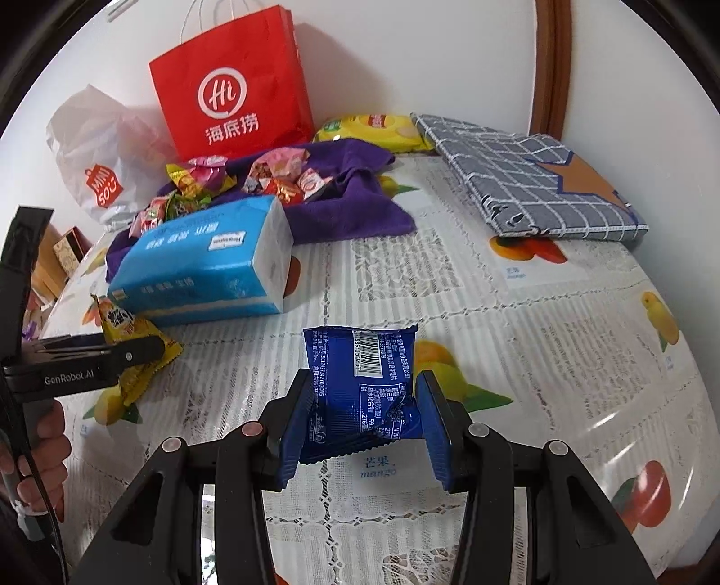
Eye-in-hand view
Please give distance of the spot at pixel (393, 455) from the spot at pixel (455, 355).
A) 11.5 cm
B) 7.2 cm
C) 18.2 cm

B

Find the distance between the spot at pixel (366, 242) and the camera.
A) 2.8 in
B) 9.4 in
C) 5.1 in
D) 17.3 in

B

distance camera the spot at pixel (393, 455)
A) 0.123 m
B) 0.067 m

A

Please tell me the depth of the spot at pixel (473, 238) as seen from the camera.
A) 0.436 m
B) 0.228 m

B

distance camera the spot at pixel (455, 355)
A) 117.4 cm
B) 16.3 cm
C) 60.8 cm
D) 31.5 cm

B

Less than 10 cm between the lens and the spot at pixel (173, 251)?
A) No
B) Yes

A

